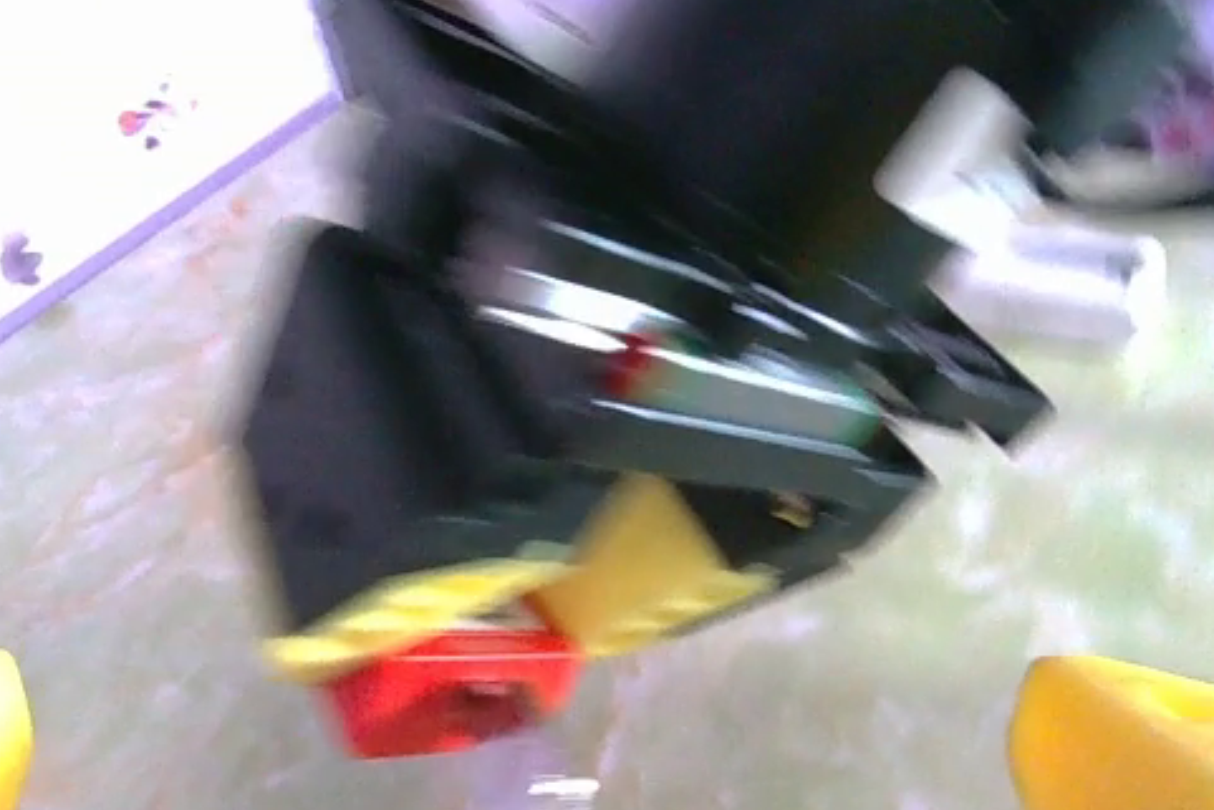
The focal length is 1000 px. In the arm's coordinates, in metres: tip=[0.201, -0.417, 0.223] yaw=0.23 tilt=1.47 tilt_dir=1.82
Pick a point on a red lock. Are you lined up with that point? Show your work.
Red lock: pixel (473, 685)
Going straight down, the gripper lands: below the picture
Gap right in the picture ≈ -0.019 m
Gap up in the picture ≈ 0.034 m
Picture right, in the arm's axes = (cos(yaw), sin(yaw)) = (cos(0.23), sin(0.23)) = (0.974, 0.228)
Picture up, in the arm's axes = (-sin(yaw), cos(yaw)) = (-0.228, 0.974)
Move = gap right · picture right + gap up · picture up = -0.019 · (0.974, 0.228) + 0.034 · (-0.228, 0.974) = (-0.026, 0.029) m
New position = tip + move = (0.201, -0.417) + (-0.026, 0.029) = (0.175, -0.388) m
Distance to move = √((-0.026)² + 0.029²) = 0.039 m
Lined up (within 0.02 m)? 0.039 ≥ 0.02, so no
